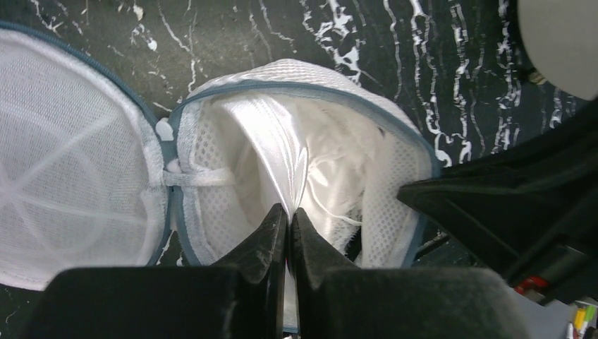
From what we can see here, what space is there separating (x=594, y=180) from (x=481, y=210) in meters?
0.053

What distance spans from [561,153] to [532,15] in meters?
0.322

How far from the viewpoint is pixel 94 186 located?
0.212 meters

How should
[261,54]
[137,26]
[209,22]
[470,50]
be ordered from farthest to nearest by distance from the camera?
[470,50], [261,54], [209,22], [137,26]

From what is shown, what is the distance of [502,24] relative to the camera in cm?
37.7

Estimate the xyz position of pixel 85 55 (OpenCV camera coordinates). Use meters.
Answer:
(-0.136, -0.077, 0.197)

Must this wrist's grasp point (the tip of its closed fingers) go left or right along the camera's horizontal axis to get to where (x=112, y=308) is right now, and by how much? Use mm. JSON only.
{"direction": "left", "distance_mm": 17}

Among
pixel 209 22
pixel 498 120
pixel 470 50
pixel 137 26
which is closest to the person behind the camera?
pixel 137 26

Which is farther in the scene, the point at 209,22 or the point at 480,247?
the point at 209,22

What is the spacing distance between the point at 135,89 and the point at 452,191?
0.221m

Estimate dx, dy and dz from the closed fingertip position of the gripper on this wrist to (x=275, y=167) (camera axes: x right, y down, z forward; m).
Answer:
(-0.007, -0.021, 0.002)

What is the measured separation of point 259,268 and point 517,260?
0.159m

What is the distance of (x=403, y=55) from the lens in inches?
12.46

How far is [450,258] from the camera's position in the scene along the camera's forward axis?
41.8cm

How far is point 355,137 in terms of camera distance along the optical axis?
0.209 m

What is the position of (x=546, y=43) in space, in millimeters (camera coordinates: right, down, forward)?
(303, -155, 361)

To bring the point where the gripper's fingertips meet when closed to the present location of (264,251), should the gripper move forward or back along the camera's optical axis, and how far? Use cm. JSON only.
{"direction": "back", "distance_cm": 6.2}

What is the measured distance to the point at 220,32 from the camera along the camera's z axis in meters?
0.233

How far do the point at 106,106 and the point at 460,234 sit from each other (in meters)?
0.245

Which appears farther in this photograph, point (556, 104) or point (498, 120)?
point (556, 104)

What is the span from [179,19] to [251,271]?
21.2 centimetres

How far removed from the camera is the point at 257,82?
15.3cm

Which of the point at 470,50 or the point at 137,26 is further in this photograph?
the point at 470,50

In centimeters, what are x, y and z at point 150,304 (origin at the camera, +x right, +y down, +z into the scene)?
(-1.5, 1.4, 3.1)

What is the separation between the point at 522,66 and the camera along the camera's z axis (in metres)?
0.410

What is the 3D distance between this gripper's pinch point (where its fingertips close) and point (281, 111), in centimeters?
5.2

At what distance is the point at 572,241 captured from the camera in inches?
5.46
